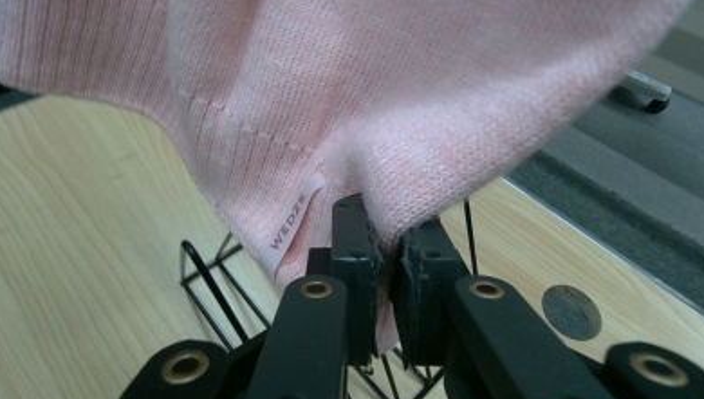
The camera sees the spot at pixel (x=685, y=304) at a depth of 34.8 cm.
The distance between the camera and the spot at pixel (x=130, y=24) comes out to 13.0 cm.
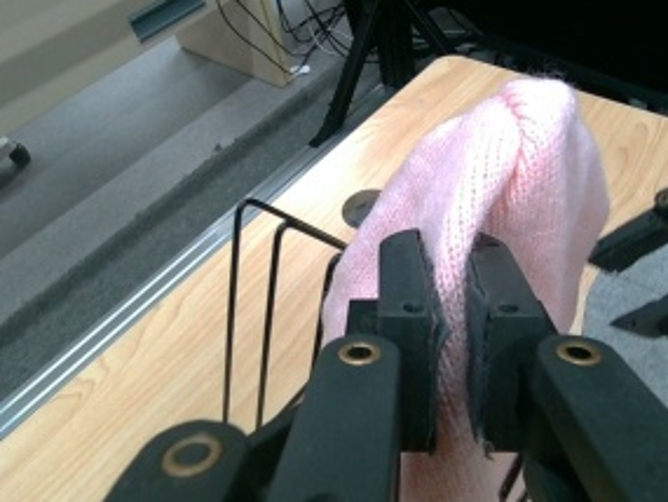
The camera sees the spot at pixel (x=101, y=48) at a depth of 124.4 cm.
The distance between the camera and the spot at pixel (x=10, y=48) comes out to 111.6 cm.
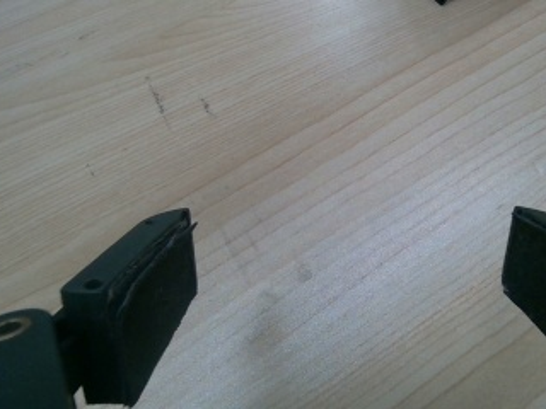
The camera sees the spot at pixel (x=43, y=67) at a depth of 22.6 cm.
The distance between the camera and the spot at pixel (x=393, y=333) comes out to 13.3 cm.
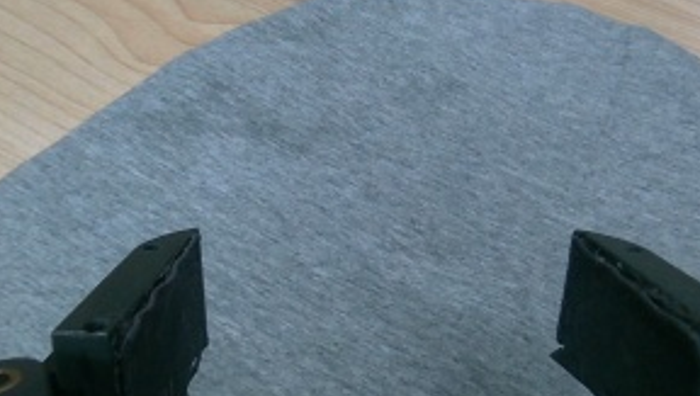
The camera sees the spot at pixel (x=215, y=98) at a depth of 16.2 cm.
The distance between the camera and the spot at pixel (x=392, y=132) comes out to 16.2 cm.
